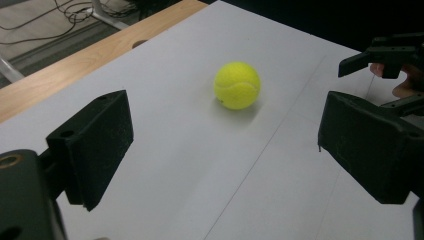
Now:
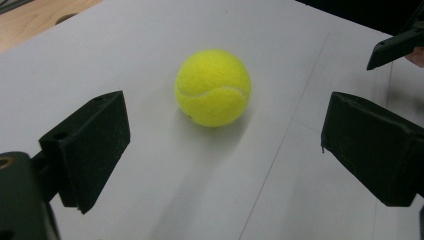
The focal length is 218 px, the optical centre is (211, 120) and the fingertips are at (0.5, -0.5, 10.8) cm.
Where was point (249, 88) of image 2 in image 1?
[259, 85]
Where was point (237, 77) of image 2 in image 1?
[251, 77]
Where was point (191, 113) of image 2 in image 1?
[222, 98]
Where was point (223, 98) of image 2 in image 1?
[242, 89]
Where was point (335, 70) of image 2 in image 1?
[326, 81]
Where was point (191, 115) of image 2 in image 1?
[222, 99]
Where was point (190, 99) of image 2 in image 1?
[222, 89]
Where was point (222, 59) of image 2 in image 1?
[243, 66]
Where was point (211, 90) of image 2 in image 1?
[236, 84]
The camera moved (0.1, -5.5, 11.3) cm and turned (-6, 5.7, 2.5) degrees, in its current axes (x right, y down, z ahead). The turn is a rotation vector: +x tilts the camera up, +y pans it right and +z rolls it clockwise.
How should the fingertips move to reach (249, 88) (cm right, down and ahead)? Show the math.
Match in image 1: (259, 85)
Lens distortion: small
With the camera's turn undone = (259, 85) rotated by (6, -5.7, -2.5) degrees = (235, 60)
Parallax in y = 60 - 88 = -28 px
Pixels from centre = 60 - 120 = -60 px
Depth = (focal length * move down - pixels from centre * move ahead) / parallax = (218 * (-5.5) - (-60) * 11.3) / (-28) = (-1199 - (-678)) / (-28) = -521 / (-28) = 18.6 cm
Right of the camera = (x - centre x) * depth / focal length = (249 - 211) * 18.6 / 218 = 3.2 cm
Down from the camera = (y - centre y) * depth / focal length = (88 - 120) * 18.6 / 218 = -2.7 cm
From the fingertips = (right, down, depth) - fingertips = (3.2, -2.7, 18.6) - (0.5, -0.5, 10.8) = (2.7, -2.2, 7.8) cm
Is that point where the fingertips would close? no
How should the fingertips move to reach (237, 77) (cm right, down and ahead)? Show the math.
Match in image 1: (251, 77)
Lens distortion: small
With the camera's turn undone = (251, 77) rotated by (6, -5.7, -2.5) degrees = (227, 52)
Parallax in y = 52 - 77 = -25 px
Pixels from centre = 52 - 120 = -68 px
Depth = (focal length * move down - pixels from centre * move ahead) / parallax = (218 * (-5.5) - (-68) * 11.3) / (-25) = (-1199 - (-768.4)) / (-25) = -430.6 / (-25) = 17.2 cm
Right of the camera = (x - centre x) * depth / focal length = (237 - 211) * 17.2 / 218 = 2.1 cm
Down from the camera = (y - centre y) * depth / focal length = (77 - 120) * 17.2 / 218 = -3.4 cm
From the fingertips = (right, down, depth) - fingertips = (2.1, -3.4, 17.2) - (0.5, -0.5, 10.8) = (1.6, -2.9, 6.4) cm
Is that point where the fingertips would close? no
